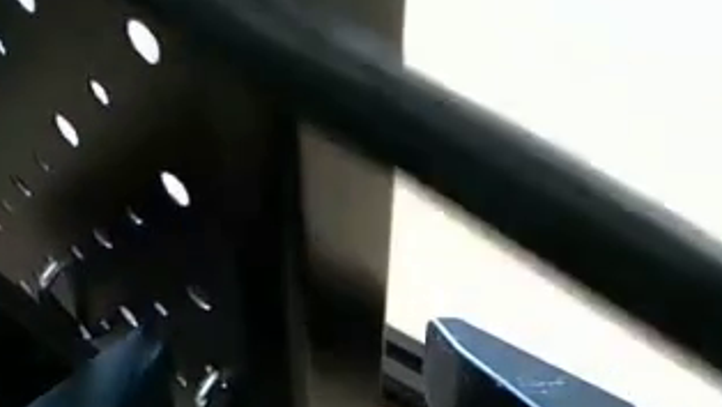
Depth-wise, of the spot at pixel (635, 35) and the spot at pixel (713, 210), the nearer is the spot at pixel (713, 210).
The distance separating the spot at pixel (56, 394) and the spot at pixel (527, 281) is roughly 0.26 metres.
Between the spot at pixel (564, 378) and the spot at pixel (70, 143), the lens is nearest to the spot at pixel (564, 378).
